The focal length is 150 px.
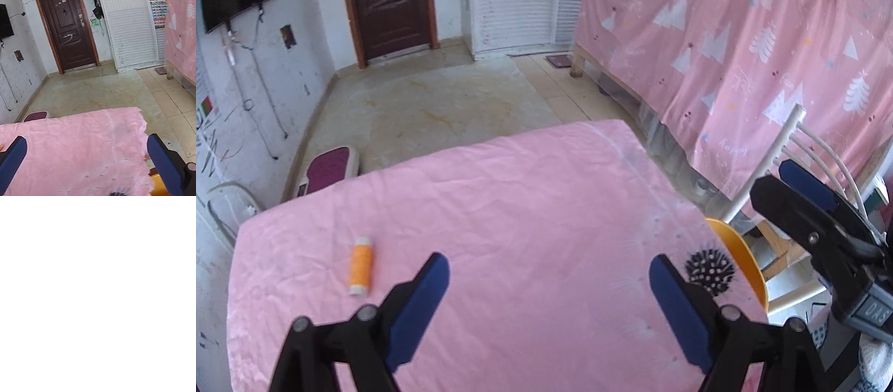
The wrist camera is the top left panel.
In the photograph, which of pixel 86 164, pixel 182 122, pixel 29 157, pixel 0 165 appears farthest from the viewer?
pixel 182 122

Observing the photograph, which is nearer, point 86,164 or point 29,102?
point 86,164

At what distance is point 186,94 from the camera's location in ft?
5.009

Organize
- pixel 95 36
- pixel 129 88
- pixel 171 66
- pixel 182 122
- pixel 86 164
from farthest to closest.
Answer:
pixel 95 36, pixel 129 88, pixel 171 66, pixel 182 122, pixel 86 164

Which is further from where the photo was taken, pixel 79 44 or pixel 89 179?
pixel 79 44

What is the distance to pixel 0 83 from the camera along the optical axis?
1.507m

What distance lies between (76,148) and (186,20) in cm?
160.6

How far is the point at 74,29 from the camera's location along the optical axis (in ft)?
8.774

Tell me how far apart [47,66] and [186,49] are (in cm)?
266.1

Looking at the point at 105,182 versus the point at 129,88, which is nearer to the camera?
the point at 105,182

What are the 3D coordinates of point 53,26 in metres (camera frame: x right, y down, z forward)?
(-0.874, -1.457, 2.616)

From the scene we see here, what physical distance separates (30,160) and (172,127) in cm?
125.9

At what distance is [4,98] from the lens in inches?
61.13

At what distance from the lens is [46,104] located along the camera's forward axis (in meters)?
2.082

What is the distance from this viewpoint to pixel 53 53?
9.300ft

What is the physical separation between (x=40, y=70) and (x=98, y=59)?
1214 mm

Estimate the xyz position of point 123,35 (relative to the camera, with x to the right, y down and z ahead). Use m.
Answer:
(0.429, -0.997, 2.174)

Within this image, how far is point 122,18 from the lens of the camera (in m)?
2.018

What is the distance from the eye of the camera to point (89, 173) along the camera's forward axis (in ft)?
0.709

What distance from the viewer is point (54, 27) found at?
262.2 centimetres

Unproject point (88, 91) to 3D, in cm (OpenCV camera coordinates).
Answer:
(-14.1, -9.2, 213.9)

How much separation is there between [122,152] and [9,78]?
197.9cm

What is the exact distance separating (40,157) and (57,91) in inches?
86.92
